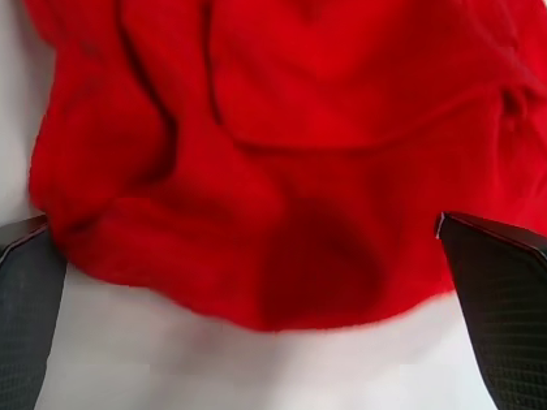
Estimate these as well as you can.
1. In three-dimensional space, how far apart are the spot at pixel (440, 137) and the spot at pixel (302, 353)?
Approximately 7.2 cm
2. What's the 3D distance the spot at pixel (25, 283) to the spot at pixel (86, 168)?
Approximately 2.8 cm
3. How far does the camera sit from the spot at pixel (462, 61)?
Approximately 15.9 cm
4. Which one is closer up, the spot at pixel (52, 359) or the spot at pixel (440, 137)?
The spot at pixel (52, 359)
